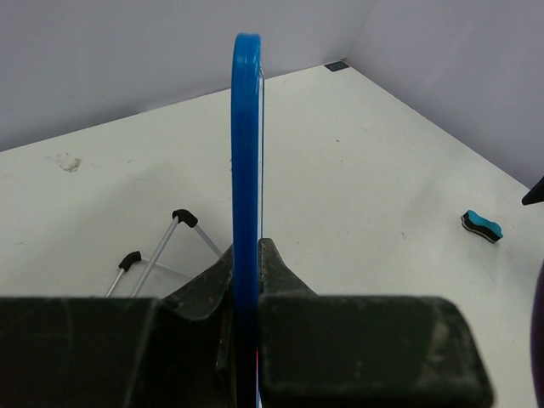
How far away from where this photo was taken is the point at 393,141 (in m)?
0.75

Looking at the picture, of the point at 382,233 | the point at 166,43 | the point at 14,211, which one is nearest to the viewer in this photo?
the point at 14,211

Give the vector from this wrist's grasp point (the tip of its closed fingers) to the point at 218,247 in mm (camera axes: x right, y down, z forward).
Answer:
(-53, 33, 259)

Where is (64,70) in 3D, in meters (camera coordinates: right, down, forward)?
(-0.244, -0.165, 0.399)

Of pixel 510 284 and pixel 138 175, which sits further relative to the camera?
pixel 510 284

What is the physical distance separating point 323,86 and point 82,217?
64.3 cm

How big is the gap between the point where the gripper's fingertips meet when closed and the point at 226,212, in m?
0.30

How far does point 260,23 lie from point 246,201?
2.072 feet

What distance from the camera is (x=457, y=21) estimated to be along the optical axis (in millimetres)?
822

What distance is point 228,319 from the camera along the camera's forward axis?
0.256 feet

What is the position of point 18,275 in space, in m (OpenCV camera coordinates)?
(-0.234, 0.065, 0.312)

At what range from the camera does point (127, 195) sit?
0.41m

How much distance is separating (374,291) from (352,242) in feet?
0.26

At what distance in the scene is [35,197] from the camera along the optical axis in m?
0.37

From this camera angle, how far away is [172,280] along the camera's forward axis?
0.36 metres

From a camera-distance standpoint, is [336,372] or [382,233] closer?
[336,372]

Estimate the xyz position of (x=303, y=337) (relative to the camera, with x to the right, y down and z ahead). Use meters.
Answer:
(0.004, 0.012, 0.031)

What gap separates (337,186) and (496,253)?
1.060ft

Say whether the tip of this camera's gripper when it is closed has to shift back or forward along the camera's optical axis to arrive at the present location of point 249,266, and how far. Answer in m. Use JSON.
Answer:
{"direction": "back", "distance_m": 0.067}

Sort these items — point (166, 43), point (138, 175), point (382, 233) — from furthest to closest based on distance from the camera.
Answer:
point (382, 233) → point (166, 43) → point (138, 175)

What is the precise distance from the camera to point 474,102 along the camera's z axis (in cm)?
86.8

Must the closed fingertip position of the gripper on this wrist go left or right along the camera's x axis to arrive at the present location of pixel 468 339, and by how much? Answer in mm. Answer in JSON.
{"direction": "right", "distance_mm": 25}

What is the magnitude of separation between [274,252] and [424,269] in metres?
0.46

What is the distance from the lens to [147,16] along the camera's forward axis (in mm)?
433

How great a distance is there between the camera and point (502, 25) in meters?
0.77

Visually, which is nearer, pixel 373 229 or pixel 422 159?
pixel 373 229

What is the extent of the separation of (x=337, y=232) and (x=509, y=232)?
0.42 meters
